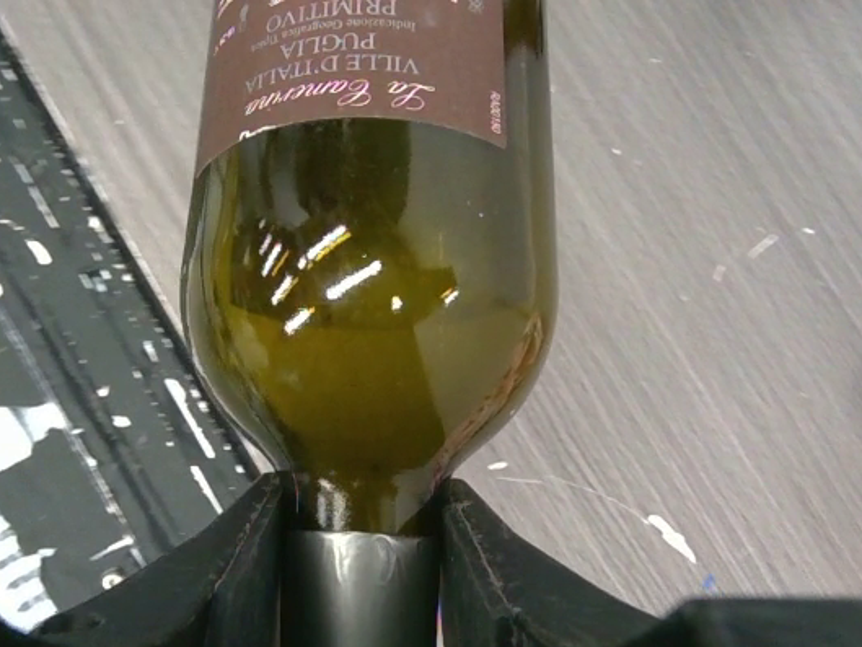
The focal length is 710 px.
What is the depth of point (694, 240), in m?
0.341
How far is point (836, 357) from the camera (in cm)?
34.1
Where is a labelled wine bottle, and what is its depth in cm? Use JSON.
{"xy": [370, 276], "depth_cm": 11.1}
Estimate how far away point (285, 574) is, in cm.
12.4
